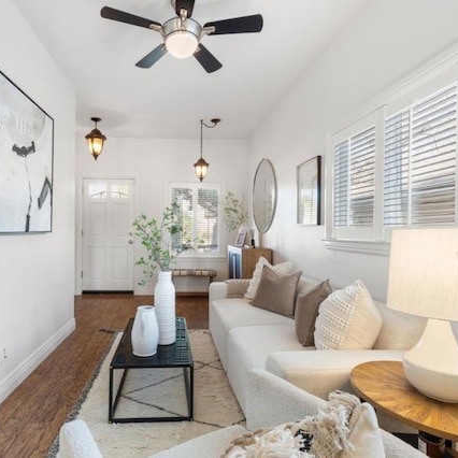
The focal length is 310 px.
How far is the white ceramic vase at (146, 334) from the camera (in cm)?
202.0
